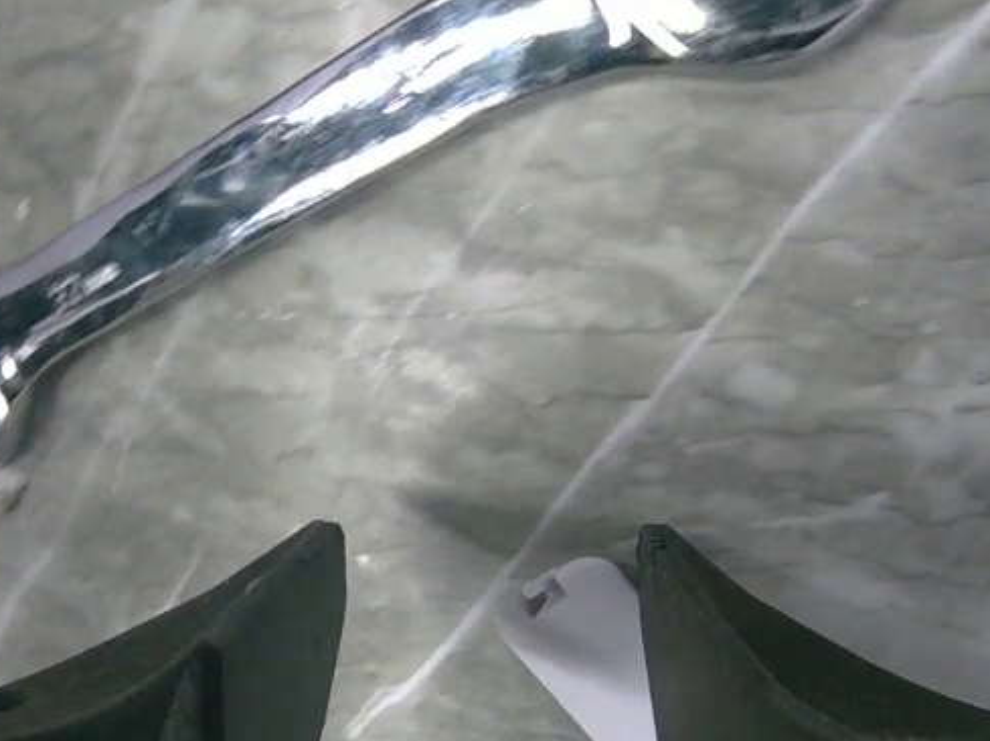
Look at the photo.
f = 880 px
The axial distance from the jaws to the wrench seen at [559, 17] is 43 mm.
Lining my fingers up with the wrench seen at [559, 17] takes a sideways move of 11 mm right.
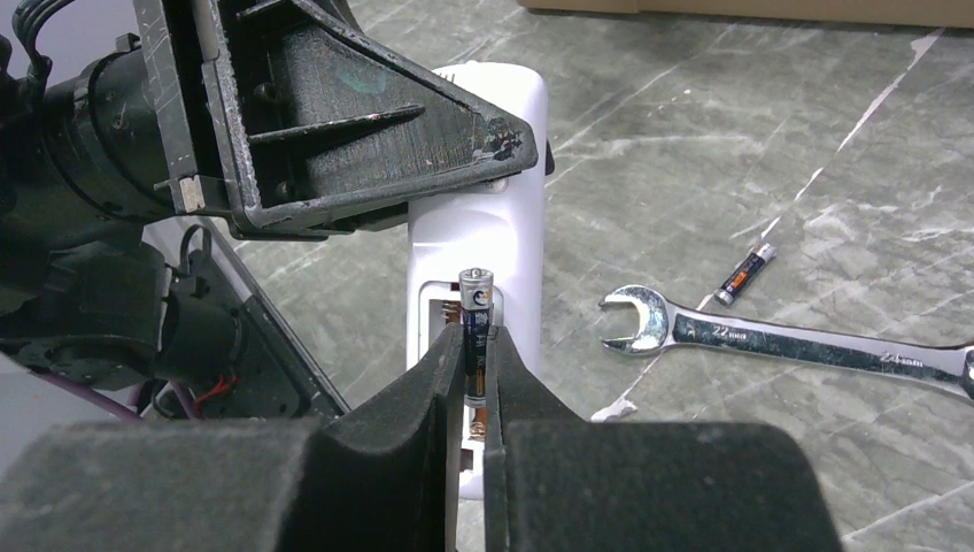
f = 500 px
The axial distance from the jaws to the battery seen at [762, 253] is 111 mm.
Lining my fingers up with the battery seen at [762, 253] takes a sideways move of 158 mm right.
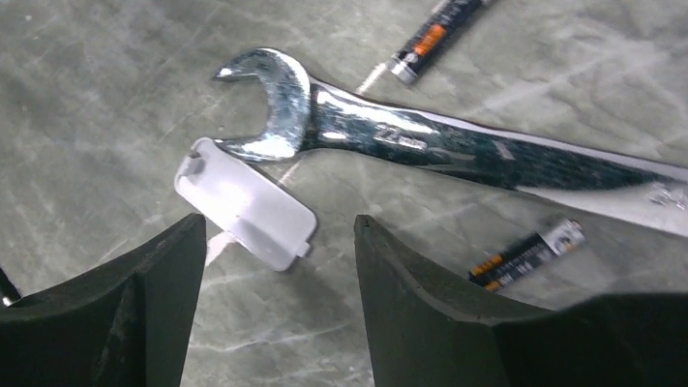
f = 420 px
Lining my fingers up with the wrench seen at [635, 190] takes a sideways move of 103 mm right.
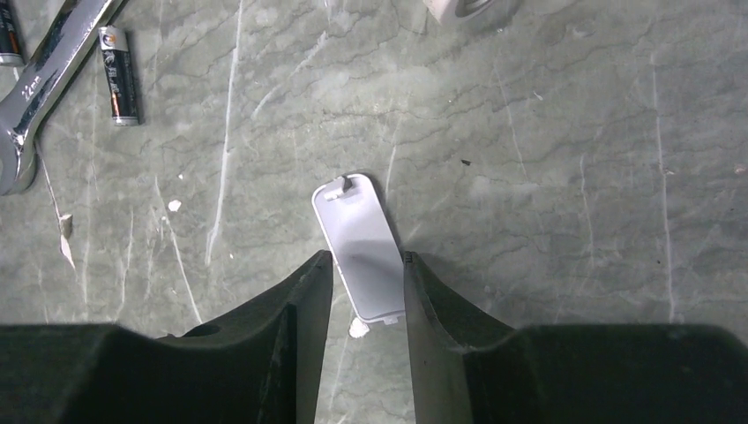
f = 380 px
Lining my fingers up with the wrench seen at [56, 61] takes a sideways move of 147 mm left.
